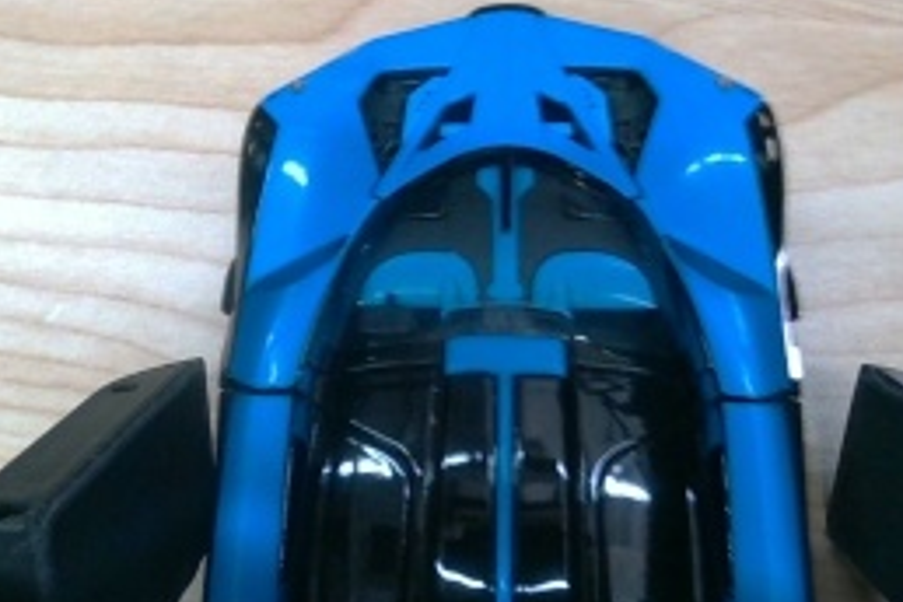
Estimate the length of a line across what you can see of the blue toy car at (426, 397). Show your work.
Real size ≈ 5.6 cm
Endpoints: (222, 397), (796, 397)
Size in pixels = 796 − 222 = 574 px
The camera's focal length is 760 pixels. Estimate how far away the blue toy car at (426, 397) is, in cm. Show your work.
Depth = focal length × real size ÷ size in pixels = 760 × 5.6 ÷ 574 = 7.4 cm
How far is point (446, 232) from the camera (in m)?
0.08
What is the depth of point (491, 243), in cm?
8.0
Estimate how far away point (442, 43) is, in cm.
8.7
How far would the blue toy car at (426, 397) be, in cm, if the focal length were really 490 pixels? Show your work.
Depth = focal length × real size ÷ size in pixels = 490 × 5.6 ÷ 574 = 4.8 cm
